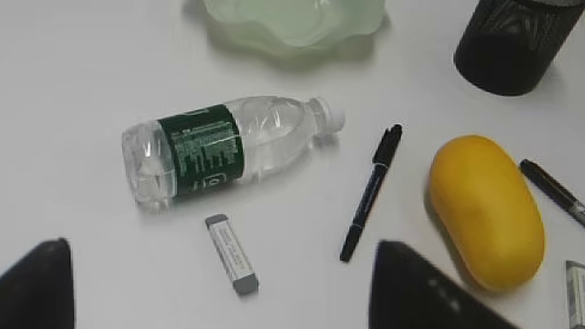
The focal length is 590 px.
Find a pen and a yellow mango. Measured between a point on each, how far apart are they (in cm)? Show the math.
Pen: pixel (383, 157), depth ≈ 47.3 cm
Yellow mango: pixel (482, 200), depth ≈ 40.0 cm
Gap in the image plane ≈ 5.1 cm
Depth gap = 47.3 - 40.0 = 7.3 cm
Distance = √(gap in the image plane² + depth gap²) = √(5.1² + 7.3²) = 8.9 cm
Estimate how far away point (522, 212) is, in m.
0.392
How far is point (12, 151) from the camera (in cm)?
46.8
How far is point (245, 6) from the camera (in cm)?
61.0
